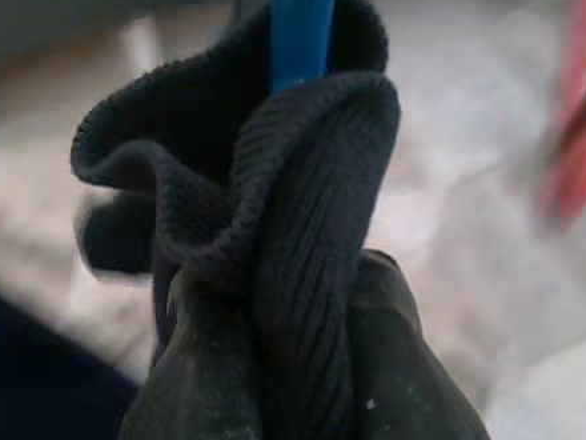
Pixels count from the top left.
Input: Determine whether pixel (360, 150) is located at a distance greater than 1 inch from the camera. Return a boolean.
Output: true
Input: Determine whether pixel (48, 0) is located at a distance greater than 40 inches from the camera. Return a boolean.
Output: false
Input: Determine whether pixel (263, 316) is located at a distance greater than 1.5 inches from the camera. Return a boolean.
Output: true
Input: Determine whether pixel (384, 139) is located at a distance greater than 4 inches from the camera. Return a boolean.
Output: false
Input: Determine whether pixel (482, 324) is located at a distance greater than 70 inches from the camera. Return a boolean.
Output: false
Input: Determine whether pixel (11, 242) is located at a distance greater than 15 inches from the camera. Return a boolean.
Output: true
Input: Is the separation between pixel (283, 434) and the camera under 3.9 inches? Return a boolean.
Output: true
